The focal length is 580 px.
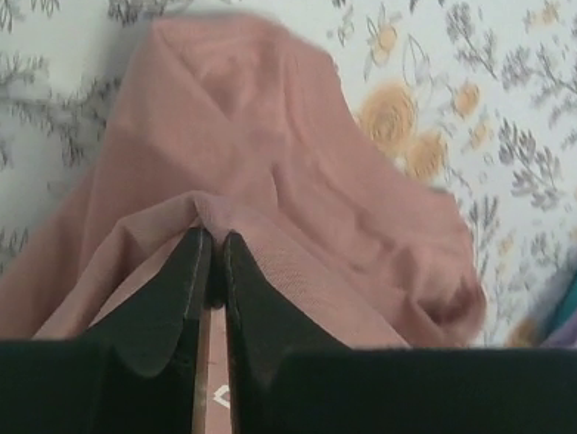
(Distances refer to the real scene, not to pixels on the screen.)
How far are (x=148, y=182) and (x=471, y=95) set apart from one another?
19.4 cm

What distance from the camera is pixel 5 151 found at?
0.589 feet

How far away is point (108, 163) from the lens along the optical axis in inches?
7.48

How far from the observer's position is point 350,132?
0.27 m

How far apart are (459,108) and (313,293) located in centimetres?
17.4

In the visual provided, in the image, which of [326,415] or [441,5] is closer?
[326,415]

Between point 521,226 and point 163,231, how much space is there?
301mm

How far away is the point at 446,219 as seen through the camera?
338mm

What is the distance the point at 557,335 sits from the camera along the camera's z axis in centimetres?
44.9

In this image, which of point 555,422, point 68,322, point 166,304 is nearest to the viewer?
point 555,422

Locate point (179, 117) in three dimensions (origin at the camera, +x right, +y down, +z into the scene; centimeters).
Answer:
(-3.8, -3.4, 19.5)

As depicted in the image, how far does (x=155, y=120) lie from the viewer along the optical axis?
19.0 centimetres

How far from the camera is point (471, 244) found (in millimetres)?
365

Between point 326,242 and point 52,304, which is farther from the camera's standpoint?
point 326,242

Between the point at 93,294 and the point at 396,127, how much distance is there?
0.18m

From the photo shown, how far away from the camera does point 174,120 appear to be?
0.19 metres

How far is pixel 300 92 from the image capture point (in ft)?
0.78

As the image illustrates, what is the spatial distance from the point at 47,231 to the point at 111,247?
0.137 ft

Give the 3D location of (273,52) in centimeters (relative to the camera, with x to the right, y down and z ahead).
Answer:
(-0.6, -6.4, 22.2)

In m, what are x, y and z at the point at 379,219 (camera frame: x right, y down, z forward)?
(0.045, 0.001, 0.300)

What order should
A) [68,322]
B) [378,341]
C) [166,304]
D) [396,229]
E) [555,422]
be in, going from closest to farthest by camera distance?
[555,422]
[166,304]
[68,322]
[378,341]
[396,229]

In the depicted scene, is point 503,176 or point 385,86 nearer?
point 385,86

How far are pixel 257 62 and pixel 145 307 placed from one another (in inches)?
5.87
